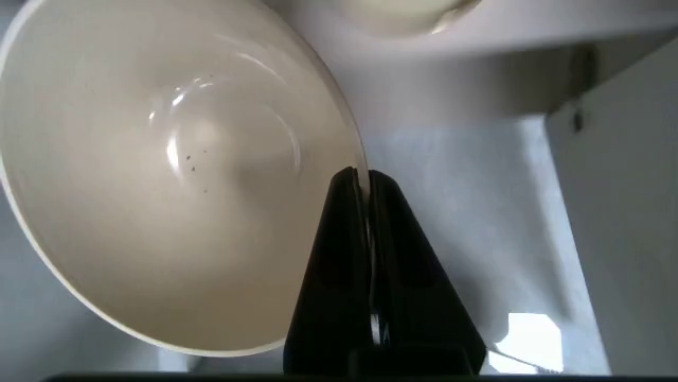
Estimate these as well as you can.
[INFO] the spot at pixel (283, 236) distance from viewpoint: 180 mm
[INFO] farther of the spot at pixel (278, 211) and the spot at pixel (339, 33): the spot at pixel (339, 33)
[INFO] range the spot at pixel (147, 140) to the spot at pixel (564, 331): 717 mm
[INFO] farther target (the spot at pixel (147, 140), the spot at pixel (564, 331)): the spot at pixel (564, 331)
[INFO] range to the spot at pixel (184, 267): 182 mm
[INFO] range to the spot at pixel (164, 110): 177 mm
